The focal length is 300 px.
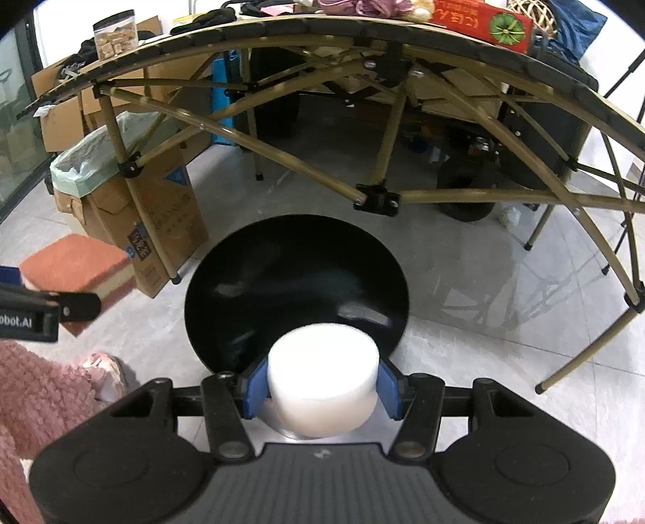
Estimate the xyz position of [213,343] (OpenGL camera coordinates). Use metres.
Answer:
(-0.119, -0.056, -0.304)

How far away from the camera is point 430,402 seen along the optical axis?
0.256ft

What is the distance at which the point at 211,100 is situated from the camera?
0.873 metres

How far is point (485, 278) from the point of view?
64.3 centimetres

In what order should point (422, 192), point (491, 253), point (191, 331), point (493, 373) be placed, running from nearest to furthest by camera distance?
point (191, 331)
point (422, 192)
point (493, 373)
point (491, 253)

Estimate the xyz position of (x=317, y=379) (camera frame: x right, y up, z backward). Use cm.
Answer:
(-0.3, -3.6, -11.7)

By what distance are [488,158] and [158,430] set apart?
0.824 metres

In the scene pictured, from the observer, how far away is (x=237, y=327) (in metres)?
0.380

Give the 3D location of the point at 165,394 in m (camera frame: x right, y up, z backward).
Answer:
(-0.047, -0.030, -0.076)

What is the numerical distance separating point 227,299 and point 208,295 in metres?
0.041

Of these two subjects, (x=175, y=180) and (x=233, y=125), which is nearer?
(x=175, y=180)

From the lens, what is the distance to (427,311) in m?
0.591

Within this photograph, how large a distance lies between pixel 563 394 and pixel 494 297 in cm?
28.4

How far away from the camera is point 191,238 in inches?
25.80

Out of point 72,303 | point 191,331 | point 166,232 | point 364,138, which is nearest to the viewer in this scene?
point 72,303

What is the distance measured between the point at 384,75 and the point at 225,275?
270 millimetres

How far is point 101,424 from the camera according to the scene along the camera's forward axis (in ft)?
0.174

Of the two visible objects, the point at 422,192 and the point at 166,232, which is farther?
the point at 166,232

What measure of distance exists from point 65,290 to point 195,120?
0.771 ft

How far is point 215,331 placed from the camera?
323mm

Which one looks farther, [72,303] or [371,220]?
[371,220]

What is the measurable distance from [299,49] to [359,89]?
21.1cm

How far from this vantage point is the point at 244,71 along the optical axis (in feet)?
1.888
